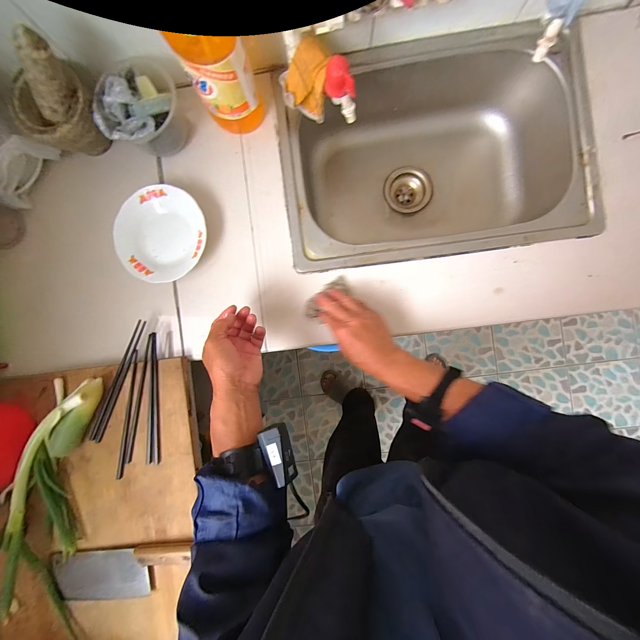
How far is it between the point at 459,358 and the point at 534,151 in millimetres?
911

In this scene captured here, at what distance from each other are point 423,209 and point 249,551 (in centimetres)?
69.6

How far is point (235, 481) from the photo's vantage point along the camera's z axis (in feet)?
1.02

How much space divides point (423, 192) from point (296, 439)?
115.7 cm

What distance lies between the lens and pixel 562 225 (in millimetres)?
491

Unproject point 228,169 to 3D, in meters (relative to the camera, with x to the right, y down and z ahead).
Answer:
(-0.173, -0.286, 0.519)

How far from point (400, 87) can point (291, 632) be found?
77.8 centimetres

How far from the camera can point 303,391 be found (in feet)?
4.23

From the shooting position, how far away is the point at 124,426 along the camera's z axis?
503 mm

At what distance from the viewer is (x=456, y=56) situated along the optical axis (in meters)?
0.50

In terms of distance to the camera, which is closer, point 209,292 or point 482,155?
point 209,292

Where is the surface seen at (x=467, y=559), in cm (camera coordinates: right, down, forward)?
(8.8, 14.3, 16.3)

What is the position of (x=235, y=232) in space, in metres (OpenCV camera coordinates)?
(-0.157, -0.164, 0.511)

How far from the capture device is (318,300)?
489 millimetres

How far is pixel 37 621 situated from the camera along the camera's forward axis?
522mm

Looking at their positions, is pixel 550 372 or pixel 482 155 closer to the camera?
pixel 482 155

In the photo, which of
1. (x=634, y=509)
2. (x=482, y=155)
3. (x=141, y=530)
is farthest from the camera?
(x=482, y=155)

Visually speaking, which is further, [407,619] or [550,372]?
[550,372]

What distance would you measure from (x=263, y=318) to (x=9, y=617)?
717 mm

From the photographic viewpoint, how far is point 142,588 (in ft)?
1.62

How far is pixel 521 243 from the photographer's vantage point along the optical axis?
0.48 m

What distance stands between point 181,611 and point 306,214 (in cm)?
54.0

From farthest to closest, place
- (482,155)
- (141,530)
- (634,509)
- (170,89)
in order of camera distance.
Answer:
(482,155)
(141,530)
(170,89)
(634,509)
